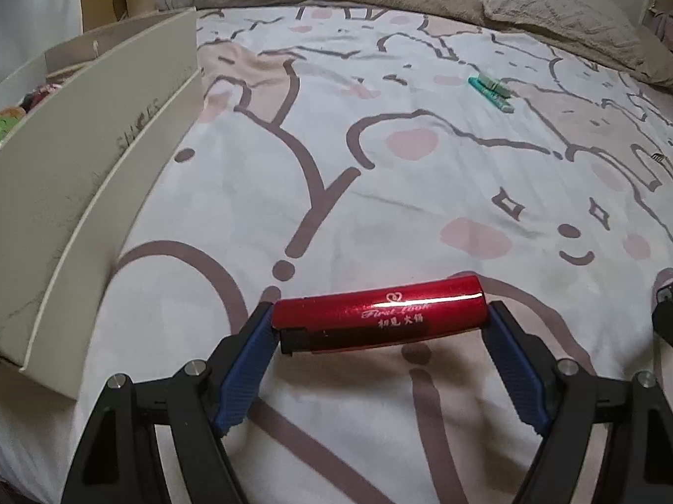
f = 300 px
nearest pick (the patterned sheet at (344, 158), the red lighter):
the red lighter
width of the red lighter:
0.021 m
